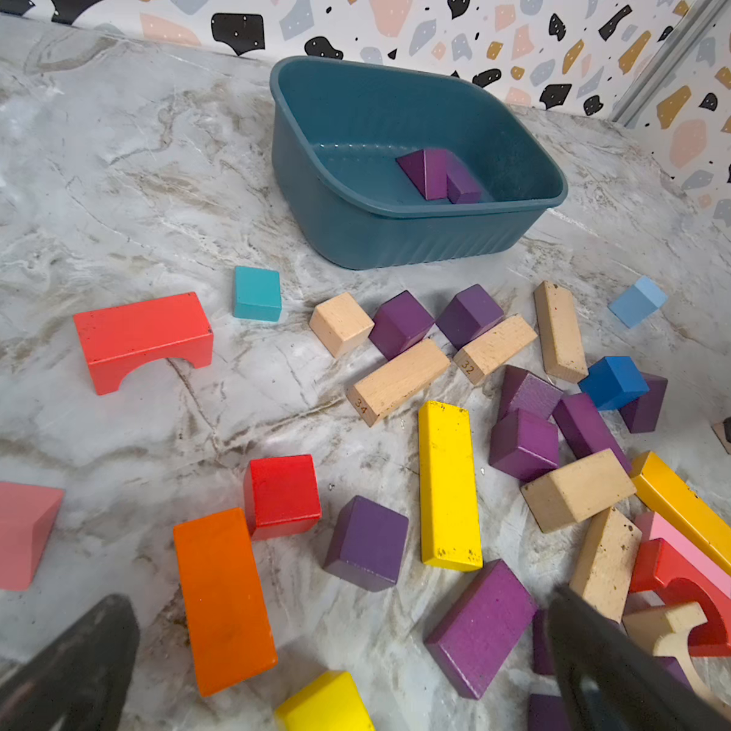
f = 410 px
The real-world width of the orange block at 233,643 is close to 2.9 centimeters.
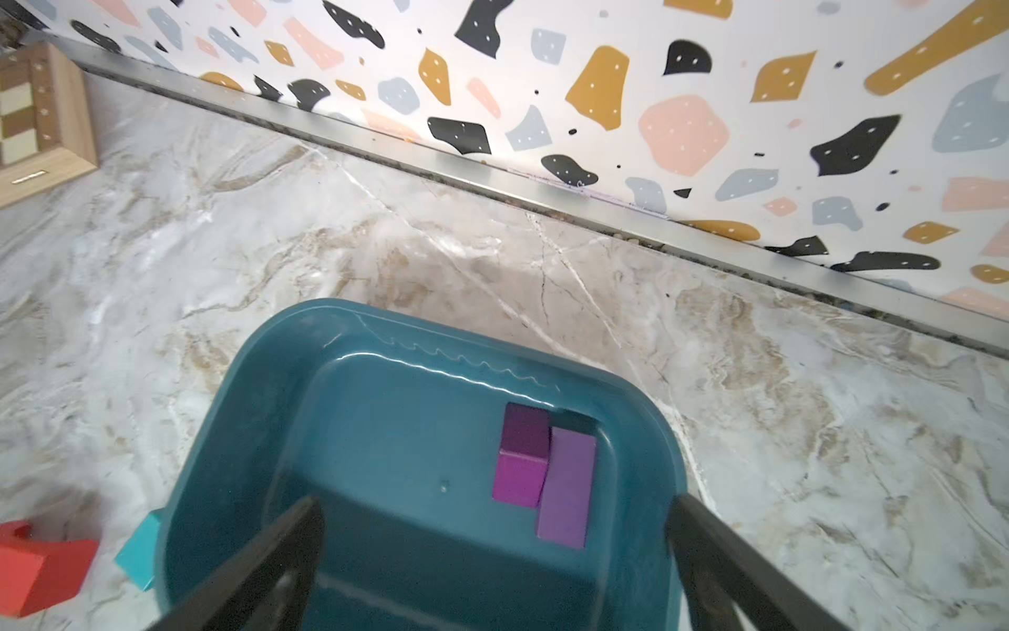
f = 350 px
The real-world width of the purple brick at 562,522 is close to 2.8 centimeters.
